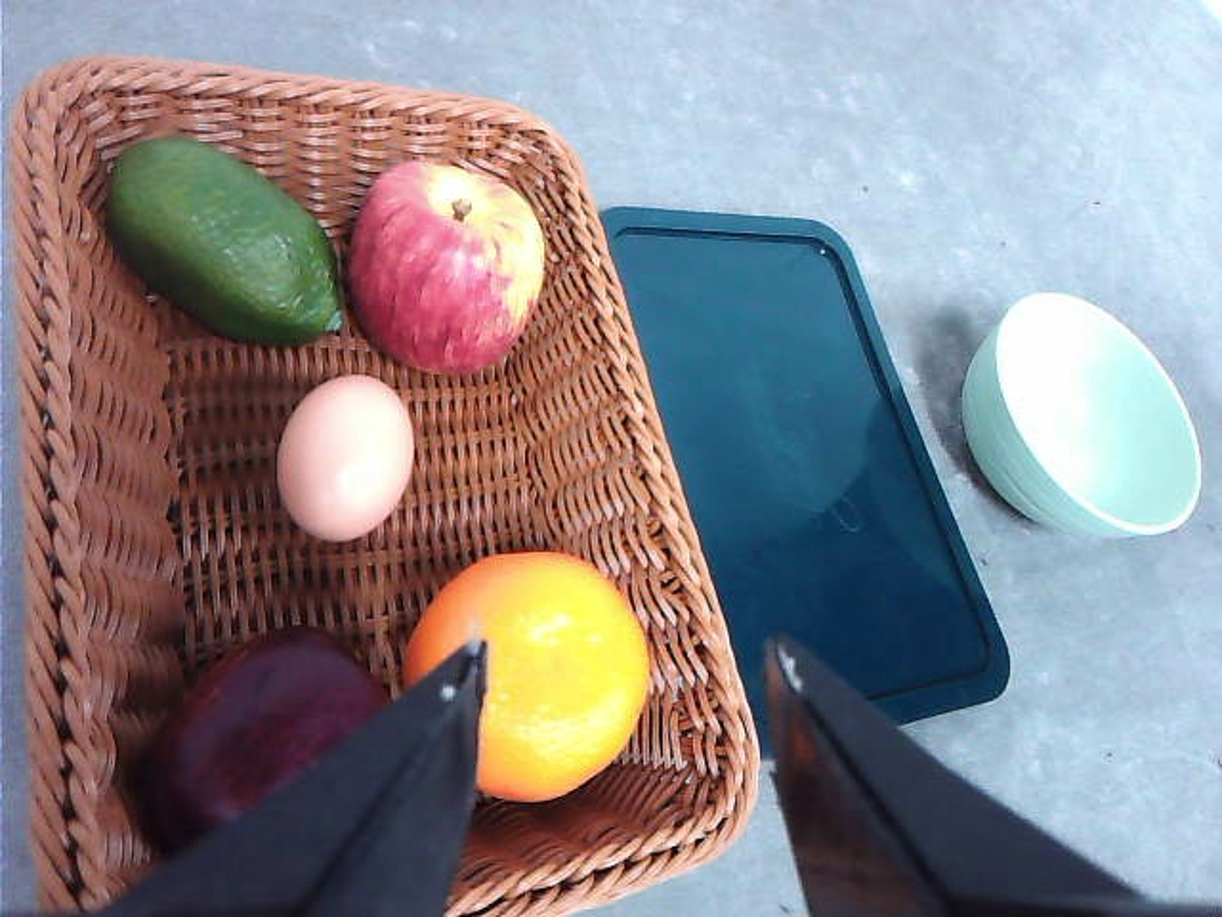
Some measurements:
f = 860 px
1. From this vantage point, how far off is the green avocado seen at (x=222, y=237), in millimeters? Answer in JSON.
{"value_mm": 289}
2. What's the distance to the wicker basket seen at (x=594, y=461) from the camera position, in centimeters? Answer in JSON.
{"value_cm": 33.5}
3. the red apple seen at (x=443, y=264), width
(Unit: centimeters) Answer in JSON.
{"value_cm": 6.8}
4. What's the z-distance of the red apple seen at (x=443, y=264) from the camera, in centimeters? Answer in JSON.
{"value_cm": 30.0}
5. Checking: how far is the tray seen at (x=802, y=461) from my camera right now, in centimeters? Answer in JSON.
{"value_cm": 43.0}
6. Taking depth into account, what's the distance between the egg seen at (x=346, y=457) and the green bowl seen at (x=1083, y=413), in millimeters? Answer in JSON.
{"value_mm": 454}
